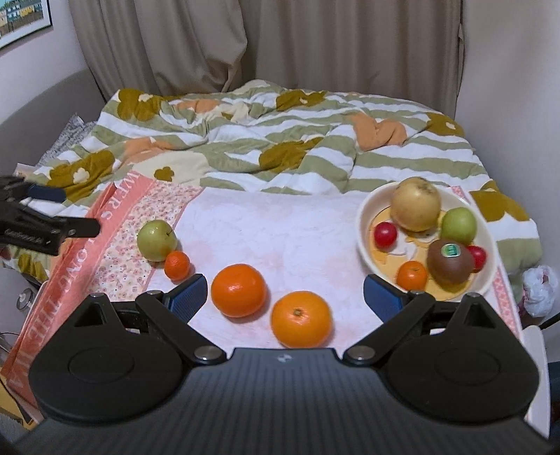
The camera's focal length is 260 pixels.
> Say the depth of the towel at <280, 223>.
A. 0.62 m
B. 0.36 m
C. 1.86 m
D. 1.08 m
B. 0.36 m
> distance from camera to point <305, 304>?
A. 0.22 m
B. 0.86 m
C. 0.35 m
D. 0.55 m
A. 0.22 m
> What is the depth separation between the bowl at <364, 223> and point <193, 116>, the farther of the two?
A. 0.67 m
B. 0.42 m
A. 0.67 m
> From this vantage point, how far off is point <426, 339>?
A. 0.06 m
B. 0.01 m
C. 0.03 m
A. 0.06 m
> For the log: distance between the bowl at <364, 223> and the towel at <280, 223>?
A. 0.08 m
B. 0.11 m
B. 0.11 m
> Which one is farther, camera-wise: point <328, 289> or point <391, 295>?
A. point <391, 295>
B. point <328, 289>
B. point <328, 289>
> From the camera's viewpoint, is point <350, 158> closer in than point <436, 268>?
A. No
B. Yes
A. No
